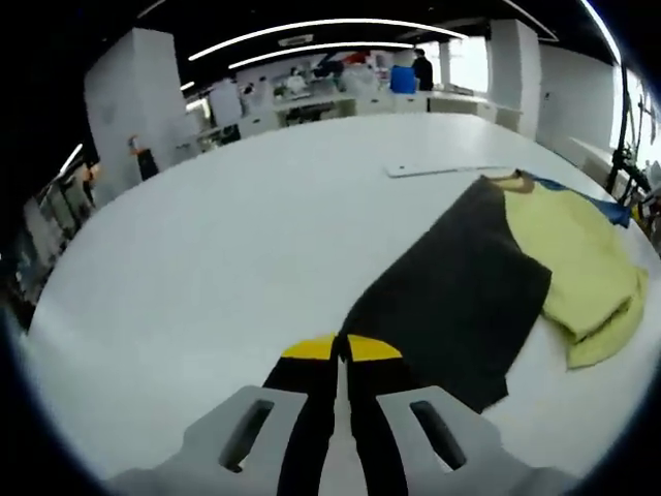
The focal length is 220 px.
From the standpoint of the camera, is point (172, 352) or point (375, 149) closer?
point (172, 352)

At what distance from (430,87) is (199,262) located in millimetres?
4020

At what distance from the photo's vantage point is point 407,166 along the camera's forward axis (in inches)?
13.90

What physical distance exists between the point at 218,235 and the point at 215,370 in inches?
7.87

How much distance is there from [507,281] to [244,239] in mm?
301

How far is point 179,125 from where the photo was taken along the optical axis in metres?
2.015

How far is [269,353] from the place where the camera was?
154mm

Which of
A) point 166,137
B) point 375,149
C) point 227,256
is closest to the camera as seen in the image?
point 227,256

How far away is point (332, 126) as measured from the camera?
66.3cm

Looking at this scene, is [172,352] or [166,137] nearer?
[172,352]

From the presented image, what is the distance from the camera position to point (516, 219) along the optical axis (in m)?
0.217

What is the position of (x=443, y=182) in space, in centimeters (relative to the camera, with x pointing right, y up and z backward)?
(16.2, 9.6, -30.6)

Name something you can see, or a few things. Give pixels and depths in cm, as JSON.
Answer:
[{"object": "white table", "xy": [228, 258], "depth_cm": 24.6}, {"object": "thin flat white template board", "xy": [449, 167], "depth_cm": 33.9}, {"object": "dark charcoal panel", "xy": [454, 299], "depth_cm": 15.1}, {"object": "person", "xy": [423, 69], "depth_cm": 257.4}]

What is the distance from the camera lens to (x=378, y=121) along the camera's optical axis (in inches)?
26.19

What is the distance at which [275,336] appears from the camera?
0.166 metres

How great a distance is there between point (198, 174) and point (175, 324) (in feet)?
1.747

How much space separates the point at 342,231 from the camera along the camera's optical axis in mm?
246

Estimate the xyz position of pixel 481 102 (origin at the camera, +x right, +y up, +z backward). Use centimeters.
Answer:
(178.5, 177.3, -188.8)
